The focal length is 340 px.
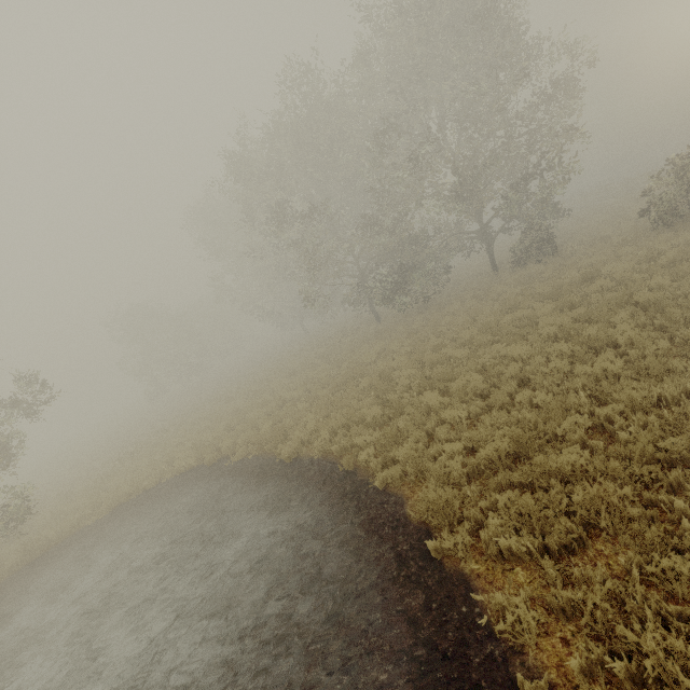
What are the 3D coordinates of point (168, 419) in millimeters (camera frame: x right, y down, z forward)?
(-13636, 5796, 26688)

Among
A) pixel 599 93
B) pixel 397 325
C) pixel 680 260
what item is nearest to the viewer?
pixel 680 260

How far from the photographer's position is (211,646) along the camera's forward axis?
18.6ft

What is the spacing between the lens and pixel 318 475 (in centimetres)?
922

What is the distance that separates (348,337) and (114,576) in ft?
58.2

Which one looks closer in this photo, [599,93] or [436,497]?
[436,497]

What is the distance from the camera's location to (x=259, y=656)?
509 cm

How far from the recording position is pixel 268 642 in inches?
206

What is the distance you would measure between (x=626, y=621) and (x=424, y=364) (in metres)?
9.79

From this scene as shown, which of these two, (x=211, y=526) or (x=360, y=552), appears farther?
(x=211, y=526)

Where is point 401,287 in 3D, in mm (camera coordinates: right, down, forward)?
(3622, -3691, 22078)

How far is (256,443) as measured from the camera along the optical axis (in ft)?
42.0

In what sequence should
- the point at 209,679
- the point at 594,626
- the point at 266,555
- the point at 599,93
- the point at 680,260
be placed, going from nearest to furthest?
the point at 594,626 → the point at 209,679 → the point at 266,555 → the point at 680,260 → the point at 599,93

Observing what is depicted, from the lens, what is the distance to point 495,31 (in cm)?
1559

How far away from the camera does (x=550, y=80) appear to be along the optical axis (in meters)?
18.1

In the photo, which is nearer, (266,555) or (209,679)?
(209,679)

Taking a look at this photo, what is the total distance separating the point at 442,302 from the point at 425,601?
18789 millimetres

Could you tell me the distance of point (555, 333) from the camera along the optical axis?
10.2 metres

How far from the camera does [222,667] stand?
5191 millimetres

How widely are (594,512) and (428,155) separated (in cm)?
2149

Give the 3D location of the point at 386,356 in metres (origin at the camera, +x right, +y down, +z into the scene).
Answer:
(1.88, 0.51, 15.66)
